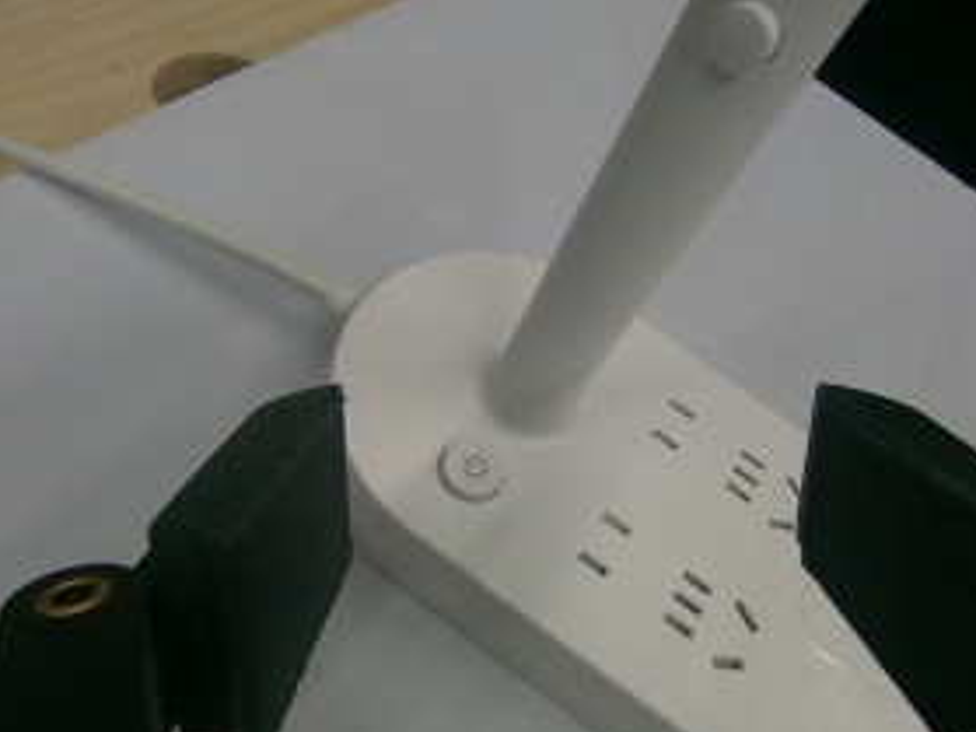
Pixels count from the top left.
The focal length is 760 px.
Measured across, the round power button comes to 0.6 inches.
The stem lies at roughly 5.4 inches from the camera.
